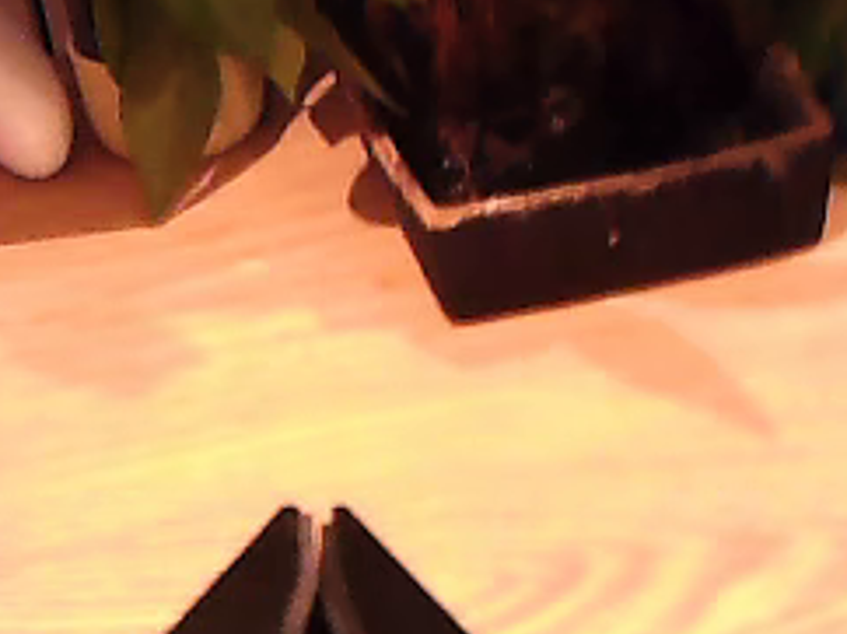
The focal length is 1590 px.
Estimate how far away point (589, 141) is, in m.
0.51
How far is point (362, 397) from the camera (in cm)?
44.2
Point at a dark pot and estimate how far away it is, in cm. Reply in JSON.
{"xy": [733, 208], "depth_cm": 44.8}
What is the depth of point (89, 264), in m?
0.52
